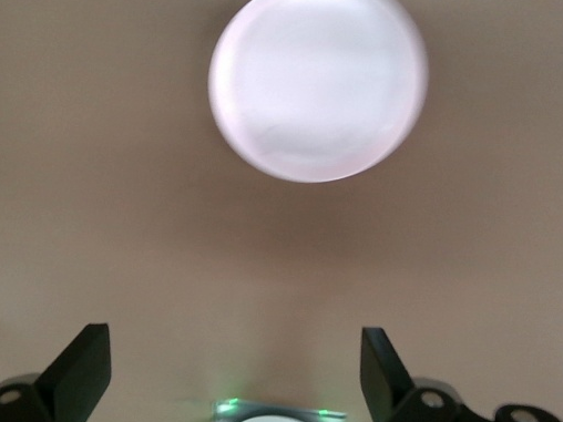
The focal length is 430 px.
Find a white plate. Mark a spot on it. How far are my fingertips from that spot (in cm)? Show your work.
Where the fingertips would meet: pixel (239, 337), depth: about 16.4 cm
White plate: pixel (317, 79), depth: about 39.6 cm
Ahead = object depth - fingertip depth = 39.6 - 16.4 = 23.2 cm
Right of the fingertips: about 5.7 cm
Down from the fingertips: about -15.4 cm
Distance = sqrt(ahead^2 + right^2 + down^2) = sqrt(23.2^2 + 5.7^2 + (-15.4)^2) = 28.4 cm
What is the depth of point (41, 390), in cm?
11.3
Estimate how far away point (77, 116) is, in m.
0.43
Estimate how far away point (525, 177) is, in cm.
42.6
